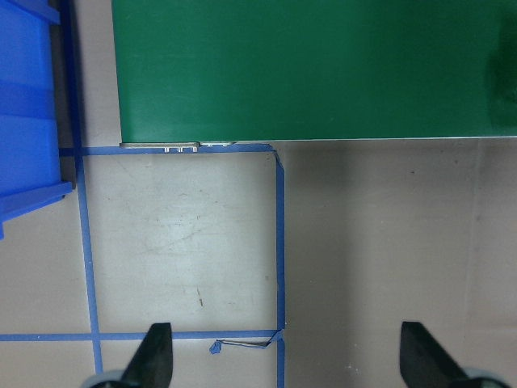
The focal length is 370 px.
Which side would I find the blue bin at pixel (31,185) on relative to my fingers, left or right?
left

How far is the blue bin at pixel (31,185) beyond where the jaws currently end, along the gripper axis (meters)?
0.231 m

